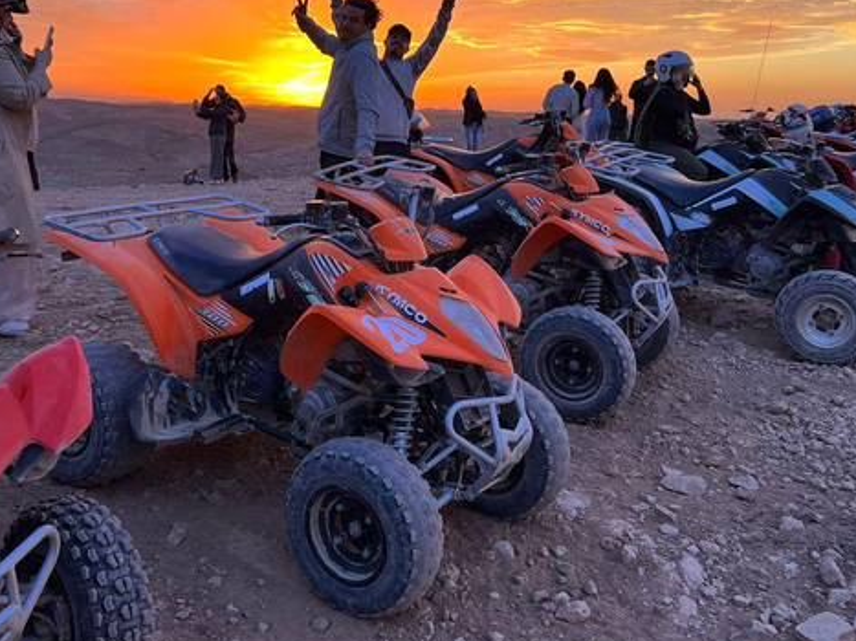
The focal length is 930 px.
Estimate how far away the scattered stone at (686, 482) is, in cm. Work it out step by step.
Opposite edges: (661, 477), (706, 489)
Actual size ≈ 22.0 cm
Size in pixels = sqrt((706 - 661)^2 + (489 - 477)^2) = 47 px
Distance from the camera = focal length * actual size / size in pixels = 930 * 22.0 / 47 = 435.3 cm
